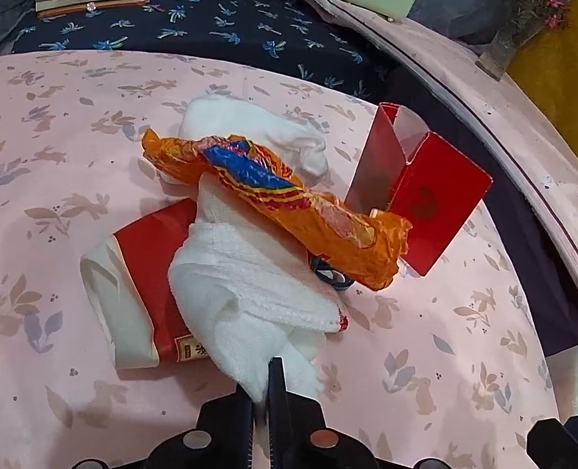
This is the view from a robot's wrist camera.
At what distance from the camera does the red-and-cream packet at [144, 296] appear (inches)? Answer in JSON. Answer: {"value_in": 4.9}
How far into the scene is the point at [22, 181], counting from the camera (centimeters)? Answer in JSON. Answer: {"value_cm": 17.9}
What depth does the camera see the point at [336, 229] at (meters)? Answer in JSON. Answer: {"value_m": 0.124}
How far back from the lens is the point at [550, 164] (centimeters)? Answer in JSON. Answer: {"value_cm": 52.0}
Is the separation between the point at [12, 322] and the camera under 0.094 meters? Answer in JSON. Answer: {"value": false}
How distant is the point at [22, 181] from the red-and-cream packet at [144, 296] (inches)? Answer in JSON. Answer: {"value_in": 5.7}
